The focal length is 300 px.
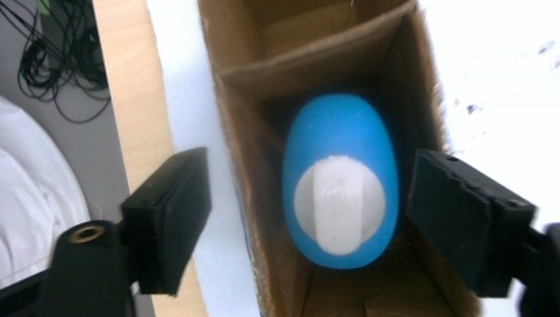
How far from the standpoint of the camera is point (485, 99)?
10.47 inches

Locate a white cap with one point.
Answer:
[339,203]

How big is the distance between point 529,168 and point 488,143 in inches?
1.55

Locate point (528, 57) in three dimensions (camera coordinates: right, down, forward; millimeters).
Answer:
(221, -89, 259)

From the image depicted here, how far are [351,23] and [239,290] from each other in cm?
30.5

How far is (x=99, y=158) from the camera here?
1.15 metres

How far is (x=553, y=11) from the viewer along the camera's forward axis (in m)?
0.26

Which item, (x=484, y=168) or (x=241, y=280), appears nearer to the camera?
(x=484, y=168)

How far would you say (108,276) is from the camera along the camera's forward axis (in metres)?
0.06

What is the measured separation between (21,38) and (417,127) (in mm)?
1644

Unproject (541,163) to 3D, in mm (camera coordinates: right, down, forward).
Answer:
(231, 5, 258)

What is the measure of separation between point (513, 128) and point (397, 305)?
197 mm

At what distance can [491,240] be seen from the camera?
66 millimetres

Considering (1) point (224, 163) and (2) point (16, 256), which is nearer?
(1) point (224, 163)

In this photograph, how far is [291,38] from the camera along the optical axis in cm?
30.0

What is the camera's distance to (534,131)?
0.26 m

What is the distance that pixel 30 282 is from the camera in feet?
0.20

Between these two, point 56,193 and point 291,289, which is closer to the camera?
point 291,289

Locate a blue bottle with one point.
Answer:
(341,177)
